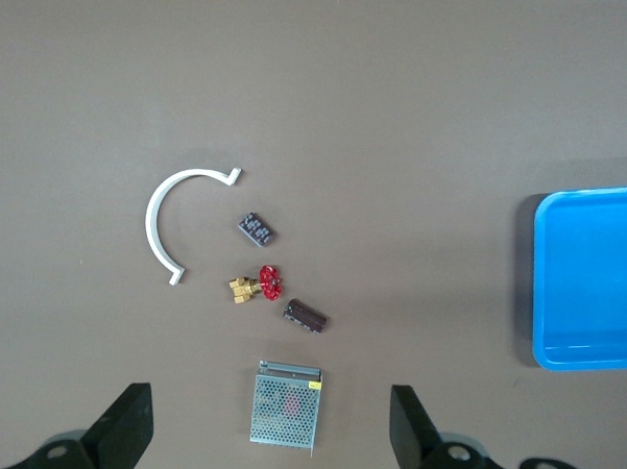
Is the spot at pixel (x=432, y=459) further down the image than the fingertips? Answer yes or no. Yes.
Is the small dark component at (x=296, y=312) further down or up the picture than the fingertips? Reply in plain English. The small dark component at (x=296, y=312) is further up in the picture.
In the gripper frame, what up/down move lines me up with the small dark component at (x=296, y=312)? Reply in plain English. The gripper should go 2.5 inches down.
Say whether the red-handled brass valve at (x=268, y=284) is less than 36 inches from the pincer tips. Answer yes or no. Yes.
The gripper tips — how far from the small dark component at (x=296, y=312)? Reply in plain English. Estimated at 17.4 inches.
